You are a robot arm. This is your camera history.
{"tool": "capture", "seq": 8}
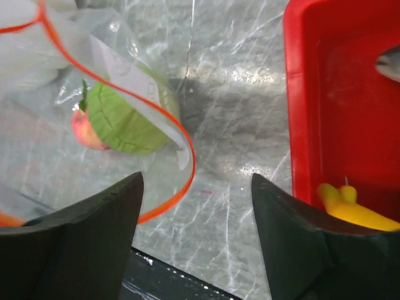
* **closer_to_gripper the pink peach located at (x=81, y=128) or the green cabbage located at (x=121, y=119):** The green cabbage.
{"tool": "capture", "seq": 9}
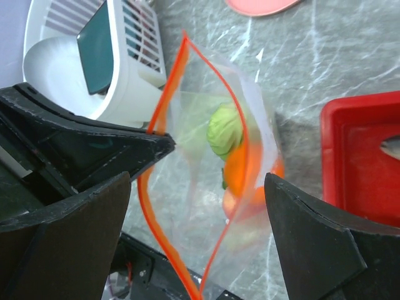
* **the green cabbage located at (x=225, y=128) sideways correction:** 3.2 cm to the right.
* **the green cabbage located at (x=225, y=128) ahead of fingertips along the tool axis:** 15.7 cm.
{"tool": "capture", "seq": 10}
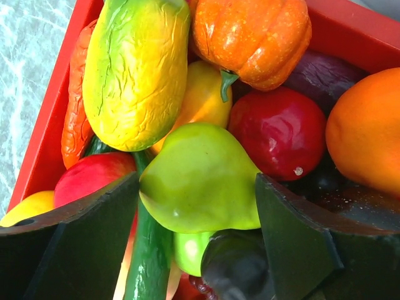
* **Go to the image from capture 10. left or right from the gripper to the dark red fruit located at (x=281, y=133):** Right.
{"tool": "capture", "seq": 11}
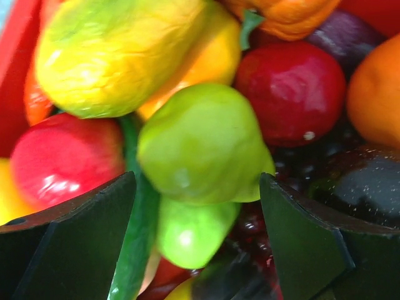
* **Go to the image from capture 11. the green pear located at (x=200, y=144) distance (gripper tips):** 3.5 cm.
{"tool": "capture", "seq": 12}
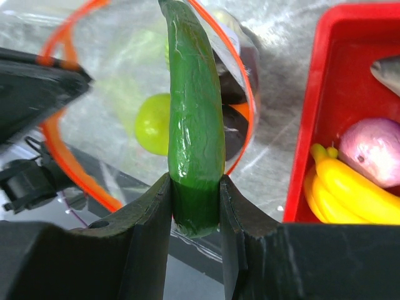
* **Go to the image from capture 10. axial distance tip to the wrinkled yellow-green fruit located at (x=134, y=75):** 3.3 cm.
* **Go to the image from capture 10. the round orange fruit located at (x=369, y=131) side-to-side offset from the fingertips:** 9.3 cm to the right.
